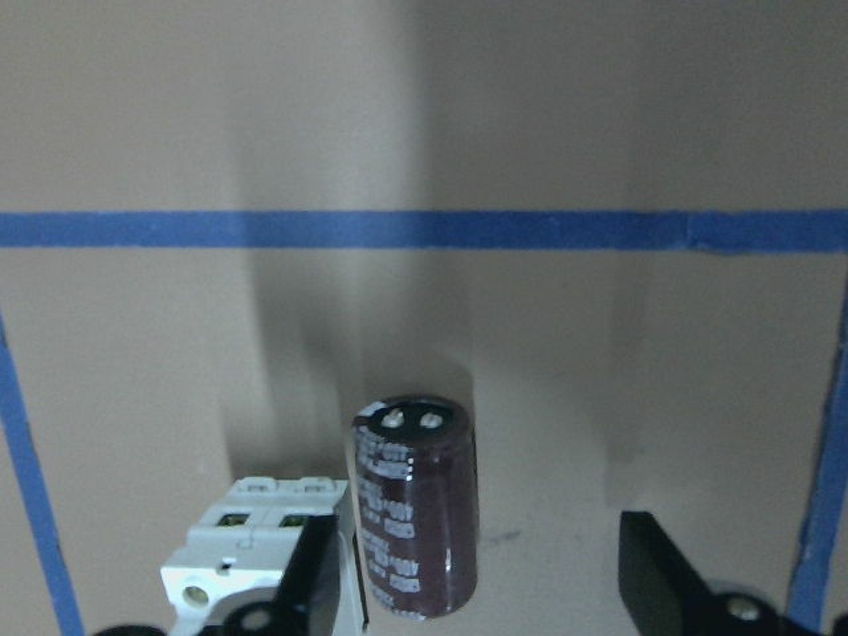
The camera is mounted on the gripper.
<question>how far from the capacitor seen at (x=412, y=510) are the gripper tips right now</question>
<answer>1.8 centimetres</answer>
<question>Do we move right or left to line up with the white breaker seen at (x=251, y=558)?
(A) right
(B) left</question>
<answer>B</answer>
